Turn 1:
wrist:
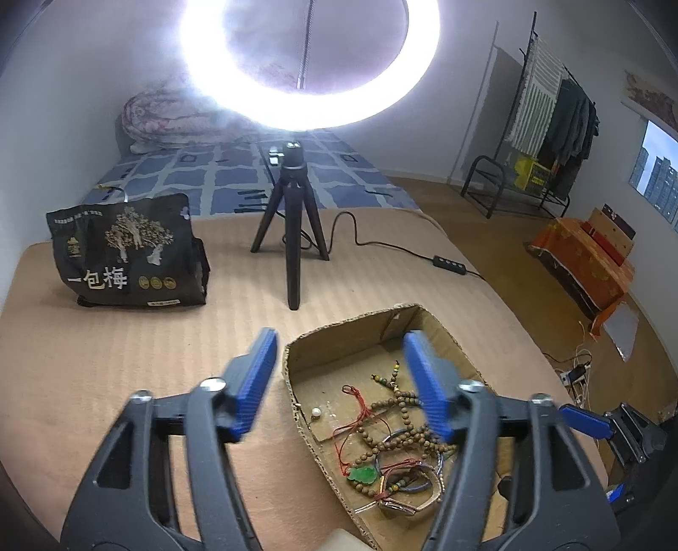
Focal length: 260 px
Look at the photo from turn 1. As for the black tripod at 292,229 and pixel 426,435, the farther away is the black tripod at 292,229.
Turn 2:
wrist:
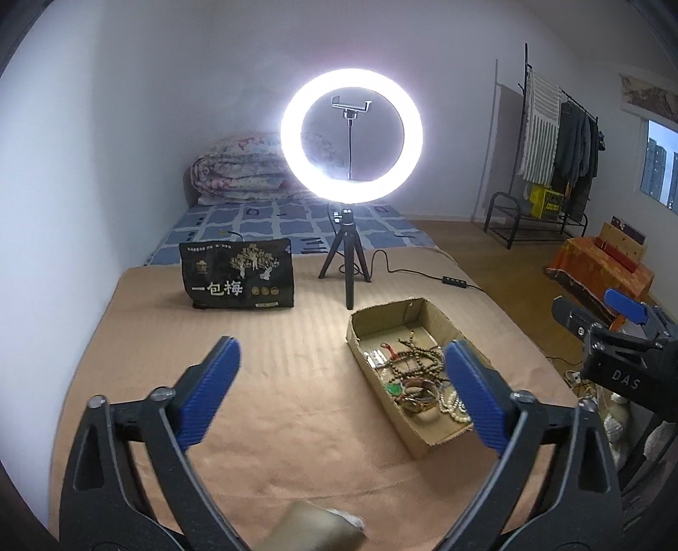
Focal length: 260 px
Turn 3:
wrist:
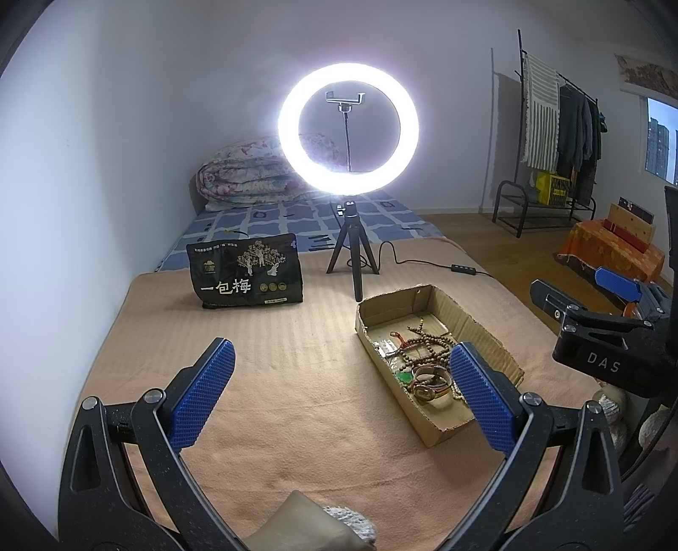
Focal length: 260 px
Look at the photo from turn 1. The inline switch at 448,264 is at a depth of 467 millimeters.
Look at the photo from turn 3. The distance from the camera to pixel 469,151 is 1836 millimeters.
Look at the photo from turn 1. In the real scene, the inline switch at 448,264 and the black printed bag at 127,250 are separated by 515 millimeters, point to point.
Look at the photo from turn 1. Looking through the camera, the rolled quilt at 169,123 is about 719 millimeters away.
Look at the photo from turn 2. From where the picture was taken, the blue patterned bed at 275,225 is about 958 millimeters away.
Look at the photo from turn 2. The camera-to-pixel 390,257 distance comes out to 769 millimeters.
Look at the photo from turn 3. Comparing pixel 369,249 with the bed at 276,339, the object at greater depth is pixel 369,249.
